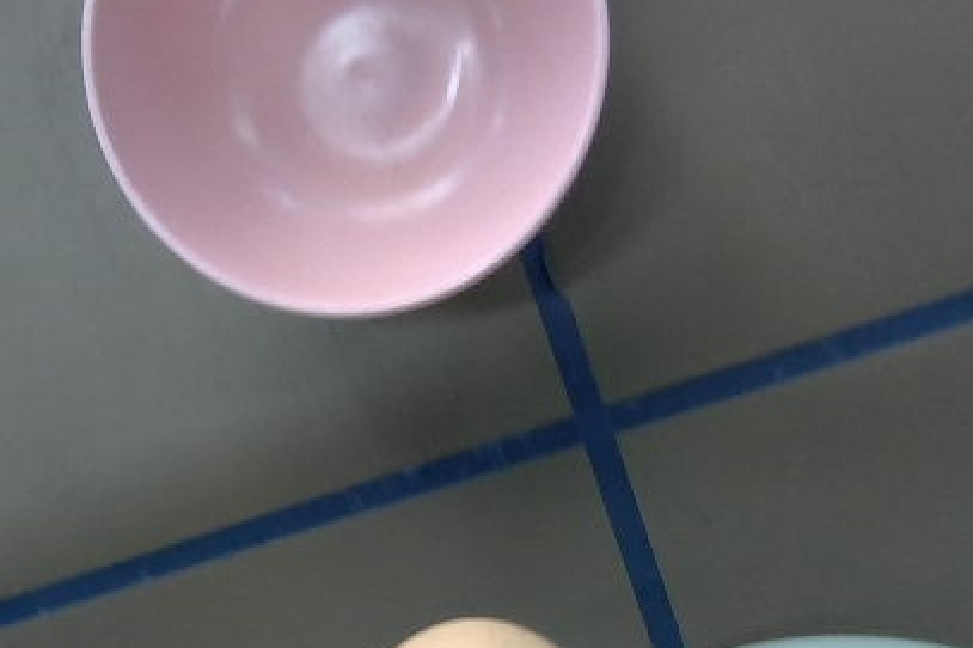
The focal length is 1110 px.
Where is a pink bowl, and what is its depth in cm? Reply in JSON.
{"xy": [347, 70], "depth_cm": 32.6}
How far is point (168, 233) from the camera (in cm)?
29.6
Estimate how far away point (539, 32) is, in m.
0.30
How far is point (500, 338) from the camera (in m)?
0.35
